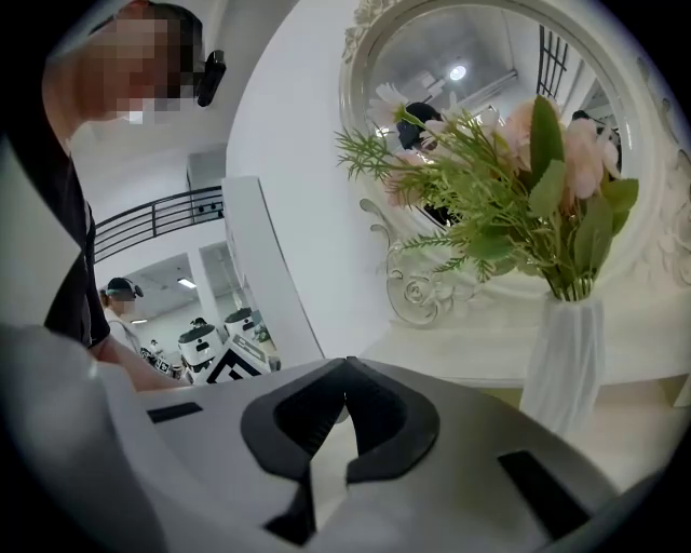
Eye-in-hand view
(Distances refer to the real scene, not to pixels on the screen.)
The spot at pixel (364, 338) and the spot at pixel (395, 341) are 253 millimetres apart.
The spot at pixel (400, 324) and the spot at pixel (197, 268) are 3140 millimetres apart.
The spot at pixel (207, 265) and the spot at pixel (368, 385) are 3764 millimetres apart.
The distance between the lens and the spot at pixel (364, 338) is 574 millimetres.
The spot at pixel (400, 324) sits 380 millimetres from the camera.
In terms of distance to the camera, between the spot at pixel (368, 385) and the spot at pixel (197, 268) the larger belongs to the spot at pixel (197, 268).
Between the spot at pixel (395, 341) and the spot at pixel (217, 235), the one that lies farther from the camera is the spot at pixel (217, 235).
